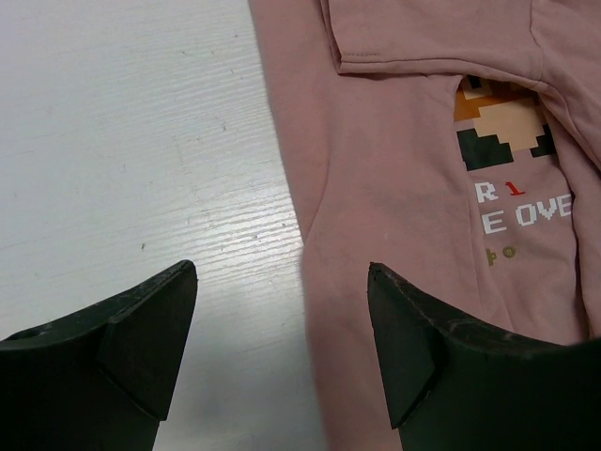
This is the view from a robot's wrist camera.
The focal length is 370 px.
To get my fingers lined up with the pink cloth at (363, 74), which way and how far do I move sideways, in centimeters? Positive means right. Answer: +5.1
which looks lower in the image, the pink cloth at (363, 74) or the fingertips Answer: the fingertips
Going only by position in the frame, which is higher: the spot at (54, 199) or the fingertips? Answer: the spot at (54, 199)
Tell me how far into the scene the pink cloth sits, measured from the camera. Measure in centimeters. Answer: 24.1
